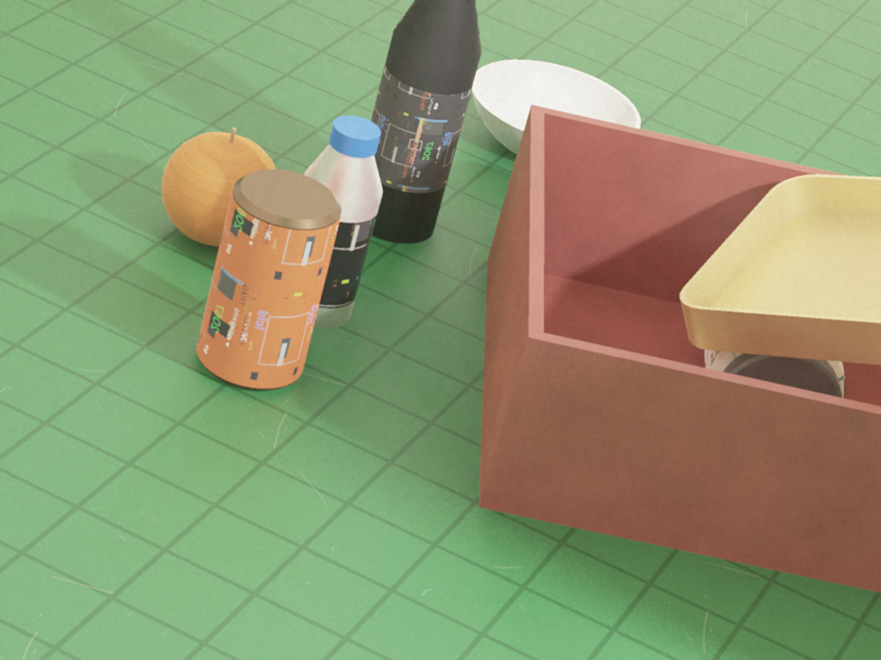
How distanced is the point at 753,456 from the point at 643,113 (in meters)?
0.585

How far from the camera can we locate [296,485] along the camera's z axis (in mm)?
1662

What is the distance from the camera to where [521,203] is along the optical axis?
1.812m

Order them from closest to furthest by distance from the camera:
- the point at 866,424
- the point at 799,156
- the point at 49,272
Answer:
1. the point at 866,424
2. the point at 49,272
3. the point at 799,156

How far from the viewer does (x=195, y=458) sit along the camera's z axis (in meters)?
1.662

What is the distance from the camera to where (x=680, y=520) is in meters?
1.688

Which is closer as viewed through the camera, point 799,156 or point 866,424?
point 866,424

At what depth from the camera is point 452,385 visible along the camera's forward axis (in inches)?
70.70

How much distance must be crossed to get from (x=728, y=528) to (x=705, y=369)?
0.107 meters

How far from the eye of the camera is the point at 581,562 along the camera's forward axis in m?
1.663

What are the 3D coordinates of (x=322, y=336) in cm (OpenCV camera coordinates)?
(-7.5, 0.4, 180.9)

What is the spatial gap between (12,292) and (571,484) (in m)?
0.370

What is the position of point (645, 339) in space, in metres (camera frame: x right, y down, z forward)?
(0.136, 0.006, 1.896)

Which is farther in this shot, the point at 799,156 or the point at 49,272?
the point at 799,156

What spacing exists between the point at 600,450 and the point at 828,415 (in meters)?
0.133

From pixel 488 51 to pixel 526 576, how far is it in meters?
0.687

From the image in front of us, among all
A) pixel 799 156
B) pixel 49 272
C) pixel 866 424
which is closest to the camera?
pixel 866 424

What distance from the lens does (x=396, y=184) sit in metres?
1.911

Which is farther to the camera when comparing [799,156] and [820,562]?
[799,156]

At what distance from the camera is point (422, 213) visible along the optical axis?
192.7 centimetres

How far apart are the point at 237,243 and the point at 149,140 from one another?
306 mm

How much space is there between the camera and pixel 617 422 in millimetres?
1654

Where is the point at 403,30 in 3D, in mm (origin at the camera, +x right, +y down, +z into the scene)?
(-24, -196, 1873)
